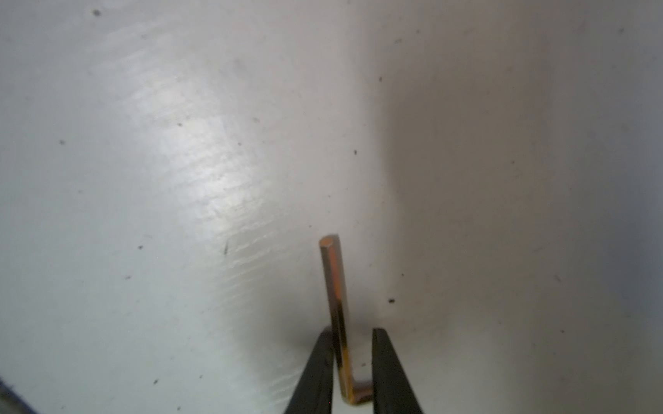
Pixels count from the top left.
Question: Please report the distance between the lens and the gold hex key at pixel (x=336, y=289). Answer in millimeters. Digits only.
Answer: 89

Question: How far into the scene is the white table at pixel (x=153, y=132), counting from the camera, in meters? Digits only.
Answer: 0.069

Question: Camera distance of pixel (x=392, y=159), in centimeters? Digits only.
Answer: 7.7

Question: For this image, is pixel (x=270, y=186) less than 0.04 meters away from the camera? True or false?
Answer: false

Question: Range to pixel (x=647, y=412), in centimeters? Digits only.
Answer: 13.3

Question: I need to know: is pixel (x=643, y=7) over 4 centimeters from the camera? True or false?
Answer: true

